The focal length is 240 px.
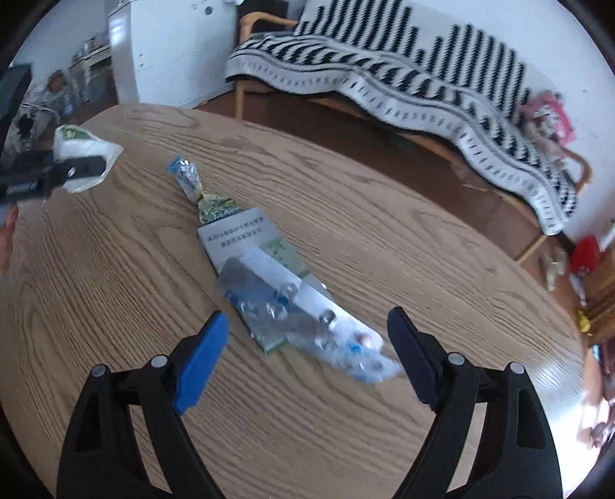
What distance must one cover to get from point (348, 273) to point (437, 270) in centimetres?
8.8

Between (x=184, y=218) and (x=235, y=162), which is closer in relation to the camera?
(x=184, y=218)

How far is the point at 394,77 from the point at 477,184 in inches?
37.41

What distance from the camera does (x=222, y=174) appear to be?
8.89 inches

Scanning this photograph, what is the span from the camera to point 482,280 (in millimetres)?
193

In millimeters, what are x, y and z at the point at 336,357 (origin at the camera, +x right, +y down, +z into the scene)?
(15, 56, 115)

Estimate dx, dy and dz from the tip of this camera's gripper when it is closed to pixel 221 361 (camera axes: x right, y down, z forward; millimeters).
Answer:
(-57, 34, 1)

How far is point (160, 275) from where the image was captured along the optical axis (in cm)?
15.6

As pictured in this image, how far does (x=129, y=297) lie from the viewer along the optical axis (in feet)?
0.46

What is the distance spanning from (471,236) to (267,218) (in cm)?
22.3

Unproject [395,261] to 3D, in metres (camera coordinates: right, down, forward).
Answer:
(0.074, 0.008, 0.192)

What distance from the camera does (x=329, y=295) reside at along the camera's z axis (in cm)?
16.6

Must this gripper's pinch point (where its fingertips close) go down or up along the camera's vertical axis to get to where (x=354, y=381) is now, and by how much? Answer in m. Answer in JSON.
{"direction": "down", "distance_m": 0.048}

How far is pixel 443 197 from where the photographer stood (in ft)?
3.41

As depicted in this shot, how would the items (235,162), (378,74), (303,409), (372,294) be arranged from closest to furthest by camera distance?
(303,409)
(372,294)
(235,162)
(378,74)

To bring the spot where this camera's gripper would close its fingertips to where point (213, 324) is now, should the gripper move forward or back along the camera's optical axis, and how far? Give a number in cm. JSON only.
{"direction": "back", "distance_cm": 3.5}

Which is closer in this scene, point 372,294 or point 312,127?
point 372,294

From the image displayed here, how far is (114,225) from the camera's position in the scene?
17.4 centimetres

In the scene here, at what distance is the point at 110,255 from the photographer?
6.17 inches

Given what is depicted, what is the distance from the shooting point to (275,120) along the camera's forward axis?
121.0 centimetres

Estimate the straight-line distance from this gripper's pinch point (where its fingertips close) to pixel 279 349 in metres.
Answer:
0.04

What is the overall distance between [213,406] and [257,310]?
2.78 inches

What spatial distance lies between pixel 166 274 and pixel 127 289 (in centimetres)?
3.8

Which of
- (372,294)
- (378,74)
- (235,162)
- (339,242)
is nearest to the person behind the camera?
(372,294)

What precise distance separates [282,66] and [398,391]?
102.4 centimetres

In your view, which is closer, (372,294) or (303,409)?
(303,409)

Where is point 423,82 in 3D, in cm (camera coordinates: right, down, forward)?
(41.2, -60.8, 61.2)
